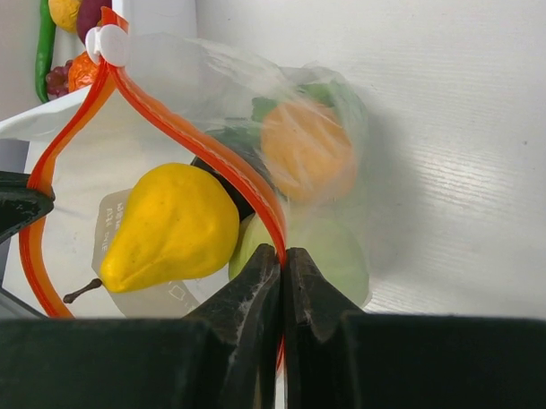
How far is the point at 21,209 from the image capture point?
18.7cm

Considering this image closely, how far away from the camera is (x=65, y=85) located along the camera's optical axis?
546 millimetres

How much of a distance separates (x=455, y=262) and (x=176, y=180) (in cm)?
25.1

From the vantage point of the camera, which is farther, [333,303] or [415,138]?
[415,138]

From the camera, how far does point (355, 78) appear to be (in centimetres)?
38.5

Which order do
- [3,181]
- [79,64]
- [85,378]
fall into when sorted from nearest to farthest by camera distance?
[85,378]
[3,181]
[79,64]

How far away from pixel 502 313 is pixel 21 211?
13.68 inches

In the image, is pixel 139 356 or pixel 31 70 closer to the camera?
pixel 139 356

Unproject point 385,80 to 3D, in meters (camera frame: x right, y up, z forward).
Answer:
(0.109, 0.121, 0.370)

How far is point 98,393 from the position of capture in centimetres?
3.0

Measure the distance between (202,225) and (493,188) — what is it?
251 millimetres

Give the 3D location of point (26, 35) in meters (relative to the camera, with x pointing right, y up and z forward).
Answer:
(-0.354, 0.244, 0.566)

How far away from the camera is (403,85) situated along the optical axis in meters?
0.36

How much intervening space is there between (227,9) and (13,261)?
1.785 feet

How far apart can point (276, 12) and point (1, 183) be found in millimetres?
349

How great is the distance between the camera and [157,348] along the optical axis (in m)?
0.03

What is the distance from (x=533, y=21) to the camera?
311 millimetres

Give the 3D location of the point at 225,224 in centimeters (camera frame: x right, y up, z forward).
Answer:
(-2.6, -1.1, 22.0)

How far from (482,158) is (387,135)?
86 mm

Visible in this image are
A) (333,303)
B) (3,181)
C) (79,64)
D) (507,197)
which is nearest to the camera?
(333,303)

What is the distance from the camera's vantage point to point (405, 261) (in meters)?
0.35

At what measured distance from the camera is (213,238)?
21.8 cm

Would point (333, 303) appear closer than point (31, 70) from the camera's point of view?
Yes
